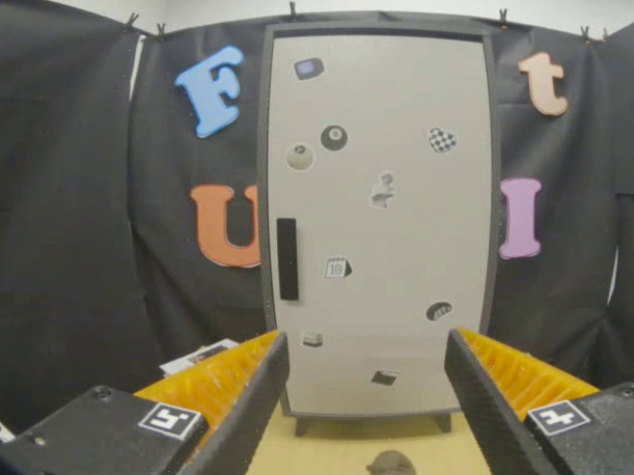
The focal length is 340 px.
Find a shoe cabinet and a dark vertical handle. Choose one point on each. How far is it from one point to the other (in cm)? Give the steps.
Shoe cabinet: at (380, 221), depth: about 52.9 cm
Dark vertical handle: at (286, 259), depth: about 52.9 cm
Gap across the image: about 16.4 cm
Depth gap = 52.9 - 52.9 = 0.0 cm
Distance = sqrt(gap across the image^2 + depth gap^2) = sqrt(16.4^2 + 0.0^2) = 16.4 cm
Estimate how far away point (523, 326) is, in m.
1.141
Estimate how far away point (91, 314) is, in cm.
83.6
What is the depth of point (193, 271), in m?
1.091
